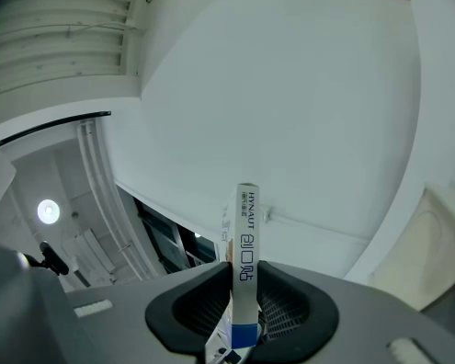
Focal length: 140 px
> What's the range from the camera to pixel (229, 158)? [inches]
around 27.6 inches
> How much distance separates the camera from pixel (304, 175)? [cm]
around 50.5 centimeters
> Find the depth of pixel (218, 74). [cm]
around 59.4 centimeters
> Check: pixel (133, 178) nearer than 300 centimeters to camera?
yes
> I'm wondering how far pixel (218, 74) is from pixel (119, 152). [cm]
around 169.6 centimeters
